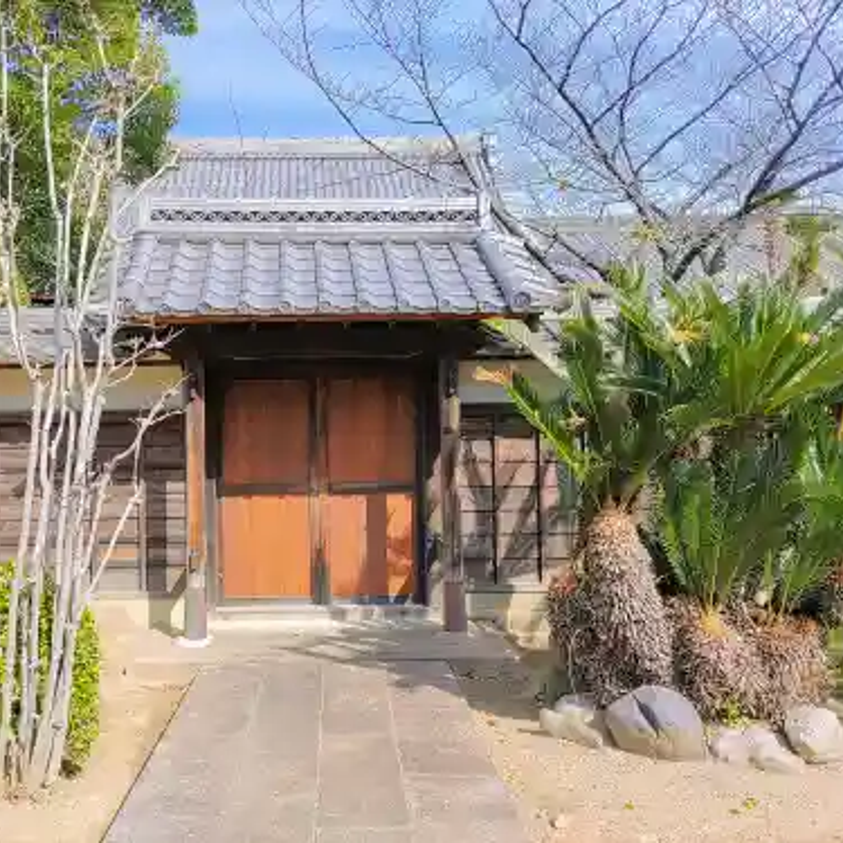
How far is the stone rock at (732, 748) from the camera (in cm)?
543.0
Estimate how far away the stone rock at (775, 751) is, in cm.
535.9
